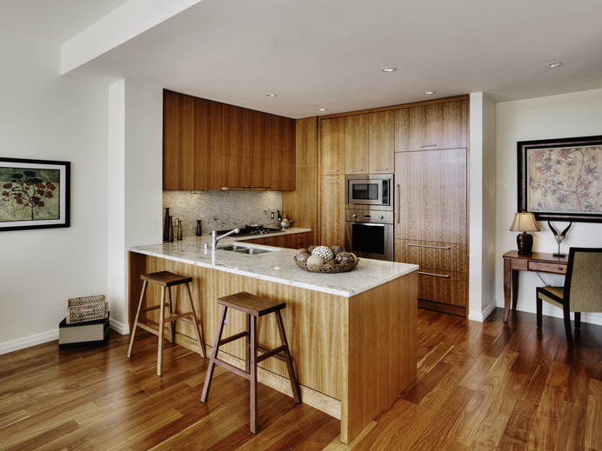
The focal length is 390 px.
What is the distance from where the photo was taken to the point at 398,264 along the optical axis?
2.89m

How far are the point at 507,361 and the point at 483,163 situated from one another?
82.0 inches

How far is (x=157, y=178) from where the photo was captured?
4.02m

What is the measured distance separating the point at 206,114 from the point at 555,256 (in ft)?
13.7

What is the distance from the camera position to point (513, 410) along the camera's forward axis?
2.43 m

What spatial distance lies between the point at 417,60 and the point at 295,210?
3.04m

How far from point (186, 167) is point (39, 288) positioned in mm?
1814

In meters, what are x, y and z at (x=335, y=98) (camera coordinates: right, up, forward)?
(0.40, 1.46, 4.42)

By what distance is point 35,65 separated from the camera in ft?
11.4

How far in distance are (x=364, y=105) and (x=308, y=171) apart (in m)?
1.29

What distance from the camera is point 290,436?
2.20 metres

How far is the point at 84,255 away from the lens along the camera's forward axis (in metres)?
3.87

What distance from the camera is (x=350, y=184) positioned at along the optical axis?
517 centimetres

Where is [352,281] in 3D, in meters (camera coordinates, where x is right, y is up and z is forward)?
(0.32, -0.34, 2.35)

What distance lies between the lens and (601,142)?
3.98 metres

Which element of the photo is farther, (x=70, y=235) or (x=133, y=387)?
(x=70, y=235)

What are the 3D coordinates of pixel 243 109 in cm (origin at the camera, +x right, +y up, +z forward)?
(-74, 148, 495)

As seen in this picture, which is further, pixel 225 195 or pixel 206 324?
pixel 225 195

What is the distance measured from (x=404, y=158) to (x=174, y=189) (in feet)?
8.88

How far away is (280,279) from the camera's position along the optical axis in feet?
8.01

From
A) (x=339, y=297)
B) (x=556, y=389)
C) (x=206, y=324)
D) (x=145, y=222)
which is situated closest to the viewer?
(x=339, y=297)

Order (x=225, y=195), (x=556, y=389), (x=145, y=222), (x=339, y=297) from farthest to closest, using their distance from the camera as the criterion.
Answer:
(x=225, y=195)
(x=145, y=222)
(x=556, y=389)
(x=339, y=297)

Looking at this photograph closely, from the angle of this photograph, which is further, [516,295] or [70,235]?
[516,295]
